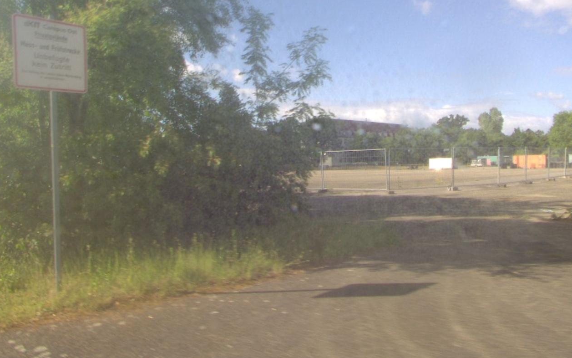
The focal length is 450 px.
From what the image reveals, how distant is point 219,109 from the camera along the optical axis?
28.4ft

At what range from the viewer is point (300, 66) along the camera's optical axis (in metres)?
8.93

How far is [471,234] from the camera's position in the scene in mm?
9157

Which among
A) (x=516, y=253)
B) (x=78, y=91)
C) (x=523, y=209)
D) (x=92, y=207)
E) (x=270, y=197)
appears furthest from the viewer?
(x=523, y=209)

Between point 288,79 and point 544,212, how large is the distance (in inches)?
342

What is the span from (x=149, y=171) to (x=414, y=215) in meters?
7.91

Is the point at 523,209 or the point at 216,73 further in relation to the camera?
the point at 523,209

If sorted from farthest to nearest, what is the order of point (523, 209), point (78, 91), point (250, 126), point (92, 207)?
point (523, 209), point (250, 126), point (92, 207), point (78, 91)

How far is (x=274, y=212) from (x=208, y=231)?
4.50ft

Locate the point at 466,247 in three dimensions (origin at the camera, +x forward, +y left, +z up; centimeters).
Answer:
(784, -312, -114)

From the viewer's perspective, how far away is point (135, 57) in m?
8.22

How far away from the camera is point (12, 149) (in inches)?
303

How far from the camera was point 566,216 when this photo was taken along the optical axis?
11632 millimetres

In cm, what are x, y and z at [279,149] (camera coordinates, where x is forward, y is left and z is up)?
(813, 12, 52)

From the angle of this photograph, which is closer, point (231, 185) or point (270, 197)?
point (231, 185)

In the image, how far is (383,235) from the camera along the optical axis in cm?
816

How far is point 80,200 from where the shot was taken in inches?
271

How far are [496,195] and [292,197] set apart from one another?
14.1 metres

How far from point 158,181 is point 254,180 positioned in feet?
6.42

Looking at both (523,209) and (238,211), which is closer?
(238,211)

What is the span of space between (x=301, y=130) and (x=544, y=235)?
5193 millimetres

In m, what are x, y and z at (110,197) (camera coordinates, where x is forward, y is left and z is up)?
(6.18, 2.44, -0.24)

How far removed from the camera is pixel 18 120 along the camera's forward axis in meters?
9.04
